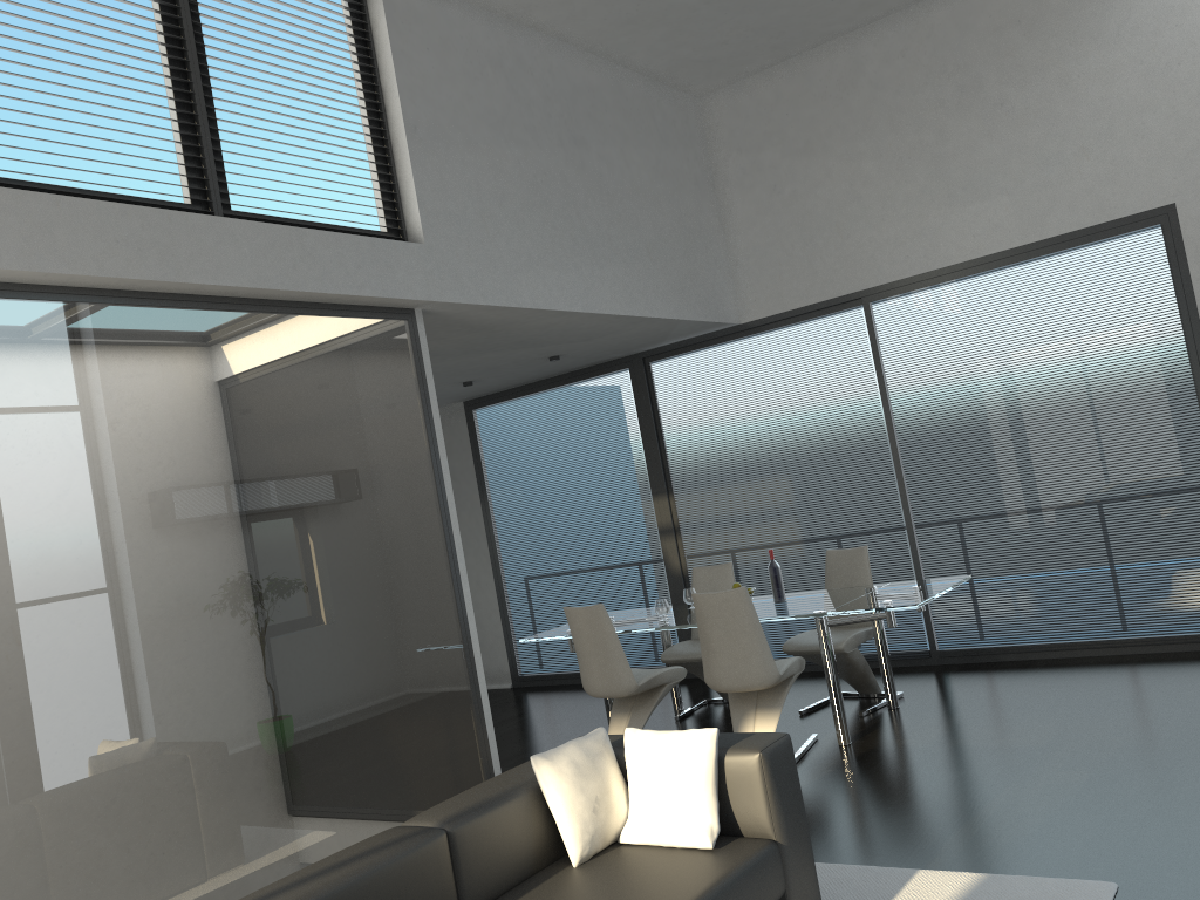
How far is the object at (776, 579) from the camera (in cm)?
643.3
